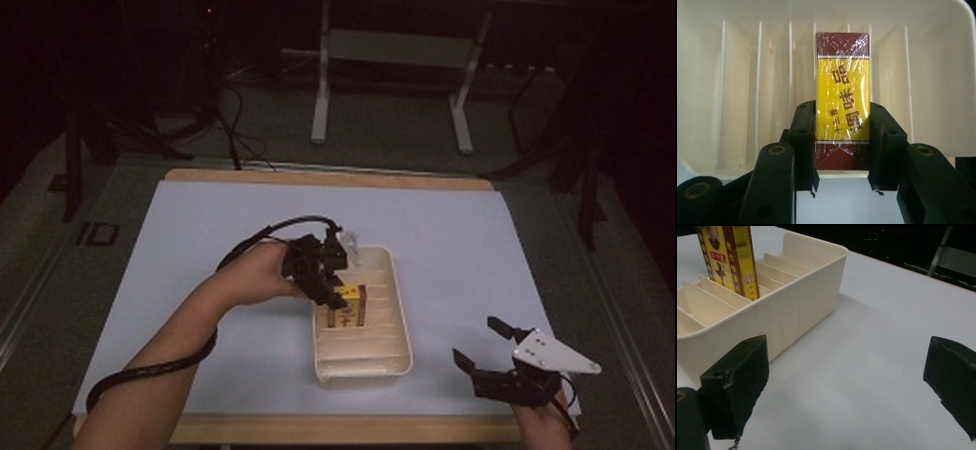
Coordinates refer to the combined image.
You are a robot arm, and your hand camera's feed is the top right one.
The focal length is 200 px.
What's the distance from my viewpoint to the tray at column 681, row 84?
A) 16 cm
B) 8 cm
A
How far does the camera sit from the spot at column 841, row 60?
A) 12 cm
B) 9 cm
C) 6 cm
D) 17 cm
B
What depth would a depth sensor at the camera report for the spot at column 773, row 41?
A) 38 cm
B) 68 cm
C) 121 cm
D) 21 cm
D
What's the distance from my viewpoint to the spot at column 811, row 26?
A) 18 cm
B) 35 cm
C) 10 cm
A
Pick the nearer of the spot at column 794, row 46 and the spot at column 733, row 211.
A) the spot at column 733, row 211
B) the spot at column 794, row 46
A
